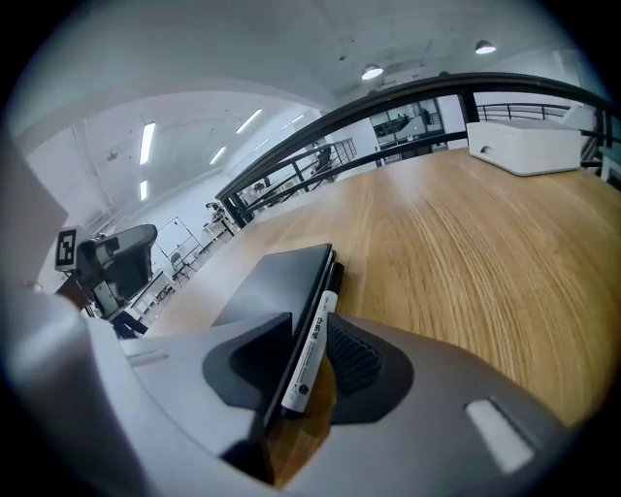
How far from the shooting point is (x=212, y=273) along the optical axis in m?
0.401

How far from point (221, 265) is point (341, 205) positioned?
390 millimetres

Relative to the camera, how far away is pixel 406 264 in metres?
0.135

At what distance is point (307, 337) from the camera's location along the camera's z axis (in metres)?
0.120

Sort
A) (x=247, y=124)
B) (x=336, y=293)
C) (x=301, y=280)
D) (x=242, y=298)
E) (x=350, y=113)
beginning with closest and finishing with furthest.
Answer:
(x=336, y=293) < (x=301, y=280) < (x=242, y=298) < (x=350, y=113) < (x=247, y=124)

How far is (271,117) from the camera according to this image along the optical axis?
436.5cm

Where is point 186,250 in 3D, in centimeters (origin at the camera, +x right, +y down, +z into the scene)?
(-465.4, 32.8, 459.5)

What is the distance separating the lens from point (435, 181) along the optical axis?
22.9cm

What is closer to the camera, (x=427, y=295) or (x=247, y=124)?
(x=427, y=295)

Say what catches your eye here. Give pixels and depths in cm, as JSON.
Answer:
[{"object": "black cap", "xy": [335, 278], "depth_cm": 15.8}]

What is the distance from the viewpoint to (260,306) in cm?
16.3

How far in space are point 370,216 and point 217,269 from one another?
441 mm

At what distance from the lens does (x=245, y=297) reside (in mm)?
191

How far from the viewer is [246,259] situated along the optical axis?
0.348 meters

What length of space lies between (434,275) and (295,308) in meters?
0.136

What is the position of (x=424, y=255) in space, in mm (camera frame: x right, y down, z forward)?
(120, 14, 130)

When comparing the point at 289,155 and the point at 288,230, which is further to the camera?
the point at 289,155

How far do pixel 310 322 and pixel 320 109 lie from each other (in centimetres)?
576.1
